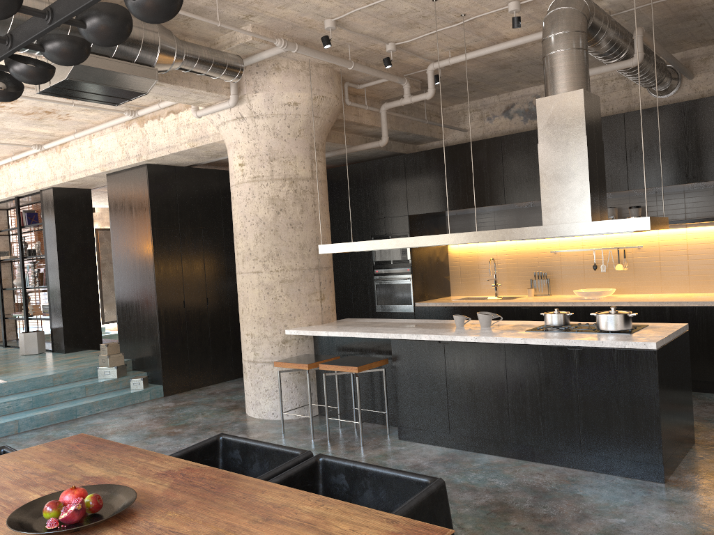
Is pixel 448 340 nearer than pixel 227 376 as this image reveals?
Yes

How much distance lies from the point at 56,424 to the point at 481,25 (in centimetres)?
618

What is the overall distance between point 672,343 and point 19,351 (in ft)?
32.0

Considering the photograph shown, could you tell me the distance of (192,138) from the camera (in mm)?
7079

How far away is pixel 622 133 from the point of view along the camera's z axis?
6.76 meters

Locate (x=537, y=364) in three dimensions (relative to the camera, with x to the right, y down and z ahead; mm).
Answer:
(1347, 727, 4620)

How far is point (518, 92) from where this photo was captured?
8.55 m

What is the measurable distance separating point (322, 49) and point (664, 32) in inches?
142

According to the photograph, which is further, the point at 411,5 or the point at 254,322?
the point at 254,322

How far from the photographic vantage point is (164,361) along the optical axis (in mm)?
8012

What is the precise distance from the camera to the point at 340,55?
6508 mm

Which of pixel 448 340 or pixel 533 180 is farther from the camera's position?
pixel 533 180

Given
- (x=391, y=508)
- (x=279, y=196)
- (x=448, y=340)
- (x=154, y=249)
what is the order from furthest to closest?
(x=154, y=249), (x=279, y=196), (x=448, y=340), (x=391, y=508)

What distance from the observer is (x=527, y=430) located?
470cm

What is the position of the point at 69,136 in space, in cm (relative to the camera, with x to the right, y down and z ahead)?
(-400, -182, 861)

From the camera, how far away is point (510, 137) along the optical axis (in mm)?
7570

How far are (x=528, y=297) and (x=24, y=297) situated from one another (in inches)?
319

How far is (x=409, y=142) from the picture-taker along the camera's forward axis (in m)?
9.36

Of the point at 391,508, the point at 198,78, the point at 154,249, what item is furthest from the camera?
the point at 154,249

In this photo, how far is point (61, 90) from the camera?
183 inches

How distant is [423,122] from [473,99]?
0.79m

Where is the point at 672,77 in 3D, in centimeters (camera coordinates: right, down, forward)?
(366, -220, 718)

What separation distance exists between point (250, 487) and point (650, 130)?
19.4 ft
